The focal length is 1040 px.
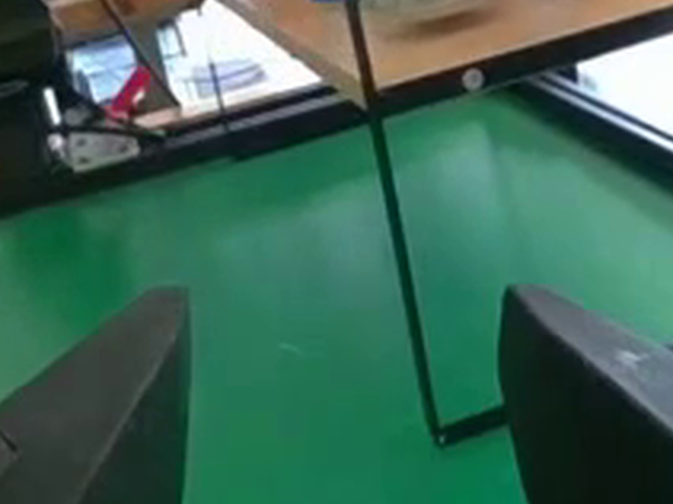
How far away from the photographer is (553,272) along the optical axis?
0.544m

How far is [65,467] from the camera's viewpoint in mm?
68

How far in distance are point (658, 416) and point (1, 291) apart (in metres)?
0.647

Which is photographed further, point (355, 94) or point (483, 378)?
point (483, 378)

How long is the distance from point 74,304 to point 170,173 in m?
0.215

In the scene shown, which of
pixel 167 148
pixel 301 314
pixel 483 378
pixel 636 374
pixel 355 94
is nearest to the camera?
pixel 636 374

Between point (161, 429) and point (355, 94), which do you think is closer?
point (161, 429)

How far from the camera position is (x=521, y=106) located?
795mm

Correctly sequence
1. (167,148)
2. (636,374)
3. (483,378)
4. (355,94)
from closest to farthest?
(636,374)
(355,94)
(483,378)
(167,148)

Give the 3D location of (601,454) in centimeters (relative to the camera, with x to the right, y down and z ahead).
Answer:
(2.1, 1.6, 8.5)

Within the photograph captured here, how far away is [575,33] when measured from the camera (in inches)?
14.69

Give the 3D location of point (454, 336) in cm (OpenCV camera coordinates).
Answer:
(5.6, 4.0, 50.7)

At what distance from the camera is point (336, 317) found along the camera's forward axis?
1.802ft

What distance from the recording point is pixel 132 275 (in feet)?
2.143

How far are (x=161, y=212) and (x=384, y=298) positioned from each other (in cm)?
25.5

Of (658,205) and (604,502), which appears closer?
(604,502)

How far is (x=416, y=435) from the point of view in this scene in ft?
1.445

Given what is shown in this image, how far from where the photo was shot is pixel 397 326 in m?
0.528

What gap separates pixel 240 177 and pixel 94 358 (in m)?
0.703

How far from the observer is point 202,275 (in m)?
0.631

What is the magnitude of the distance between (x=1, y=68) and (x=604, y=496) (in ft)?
2.244

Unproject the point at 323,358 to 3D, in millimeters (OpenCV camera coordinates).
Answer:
(-7, 51, 513)
